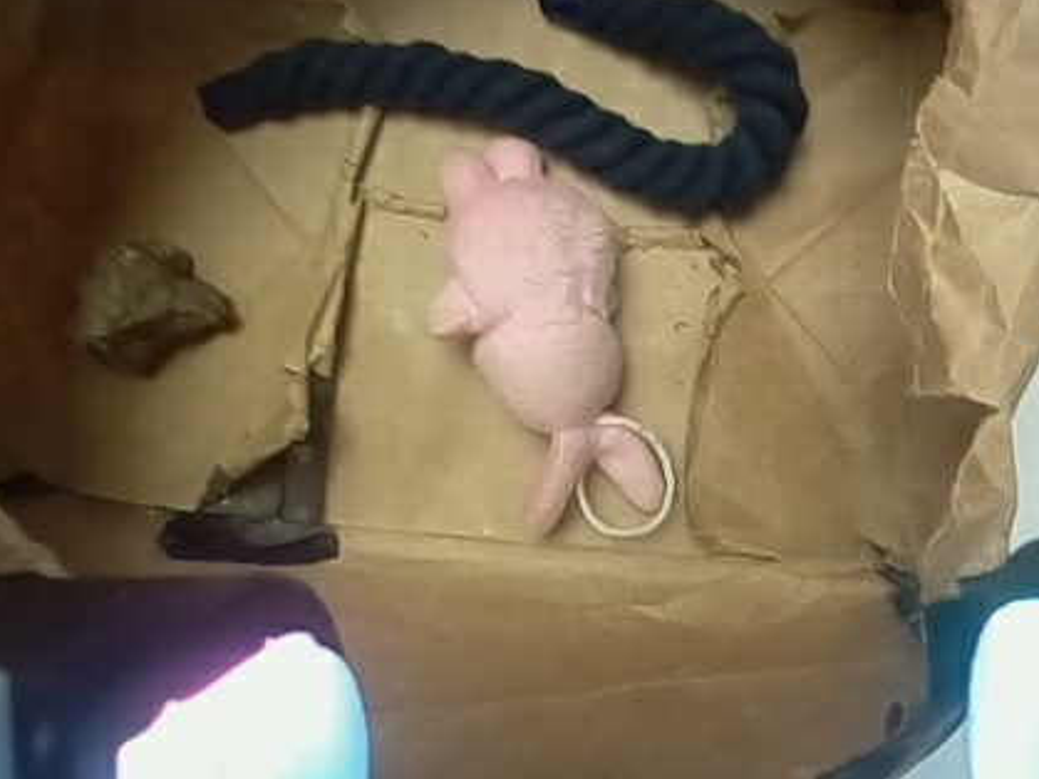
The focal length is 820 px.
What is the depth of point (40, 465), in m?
0.23
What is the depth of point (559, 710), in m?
0.16
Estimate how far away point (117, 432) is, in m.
0.23
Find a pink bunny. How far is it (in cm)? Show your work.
Pixel: (534, 323)
Endpoints: (498, 139), (567, 507)
Apparent span = sqrt((567 - 498)**2 + (507 - 139)**2) = 374 px
Real span ~ 10.0 cm
Depth = focal length * real span / apparent span = 820 * 10.0 / 374 = 21.9 cm
